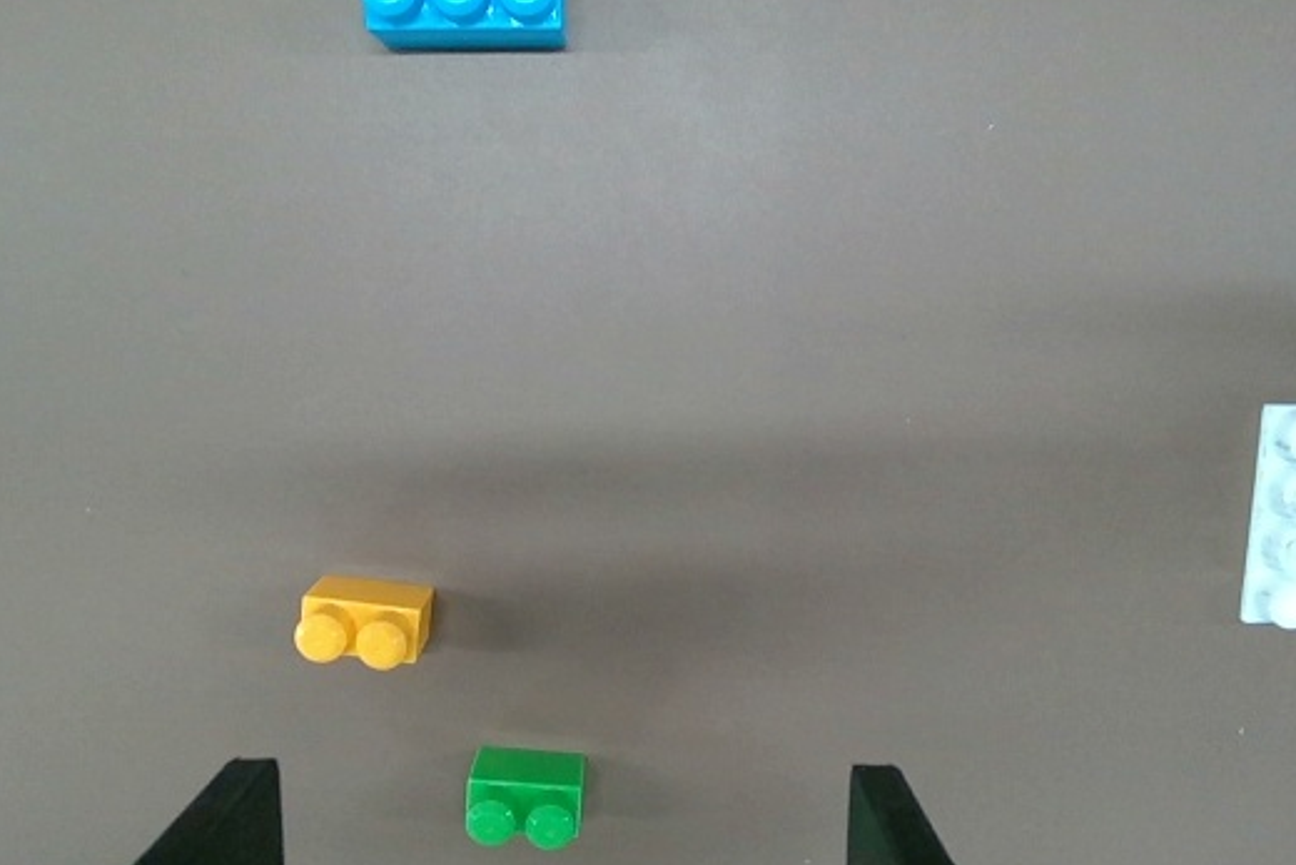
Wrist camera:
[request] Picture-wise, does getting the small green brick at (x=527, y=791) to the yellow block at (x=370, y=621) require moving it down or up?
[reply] Up
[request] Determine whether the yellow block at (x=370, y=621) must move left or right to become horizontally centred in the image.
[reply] Right
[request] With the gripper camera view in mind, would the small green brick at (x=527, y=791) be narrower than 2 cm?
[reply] No
